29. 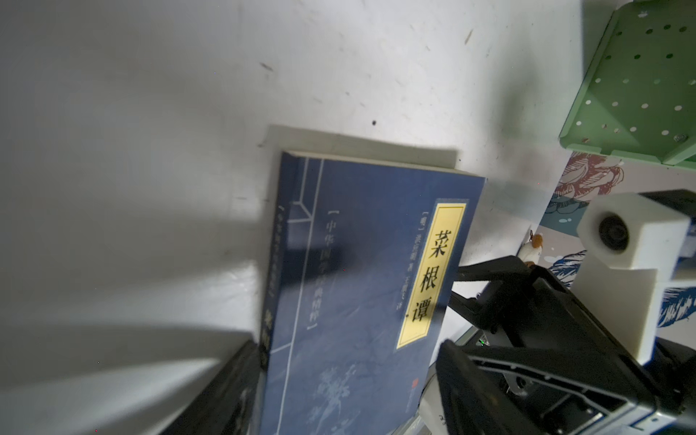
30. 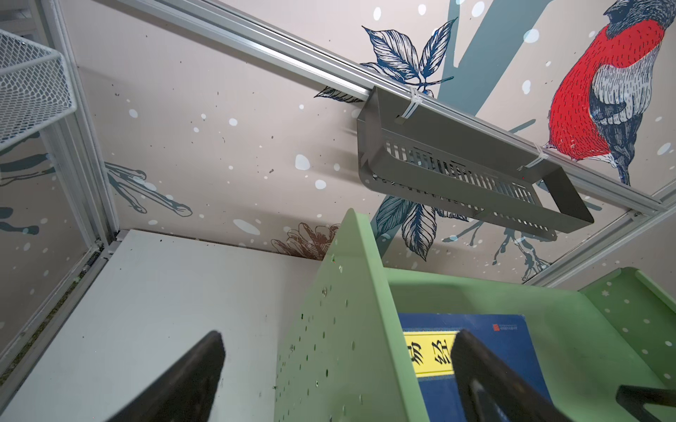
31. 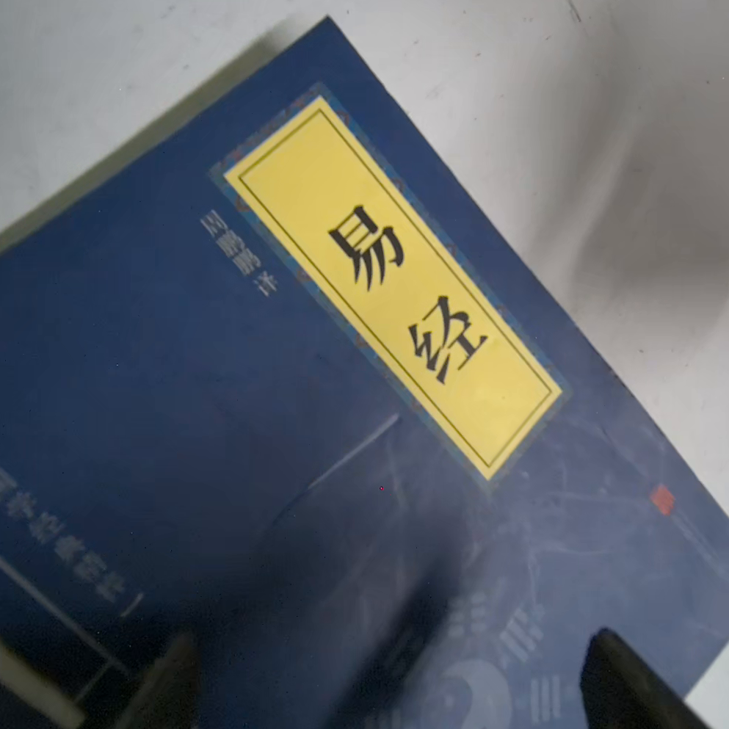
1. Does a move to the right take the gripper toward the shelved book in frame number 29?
yes
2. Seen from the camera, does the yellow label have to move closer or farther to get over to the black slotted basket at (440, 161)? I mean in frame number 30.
farther
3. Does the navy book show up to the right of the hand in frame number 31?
no
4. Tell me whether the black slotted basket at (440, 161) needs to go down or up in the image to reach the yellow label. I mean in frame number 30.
down
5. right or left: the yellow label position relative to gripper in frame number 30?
right
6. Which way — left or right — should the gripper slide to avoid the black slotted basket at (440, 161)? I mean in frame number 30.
left
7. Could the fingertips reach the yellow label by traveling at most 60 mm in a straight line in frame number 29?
no
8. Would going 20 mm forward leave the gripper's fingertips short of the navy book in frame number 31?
yes
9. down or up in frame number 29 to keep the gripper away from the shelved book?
down
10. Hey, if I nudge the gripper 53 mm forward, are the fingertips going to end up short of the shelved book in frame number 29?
no
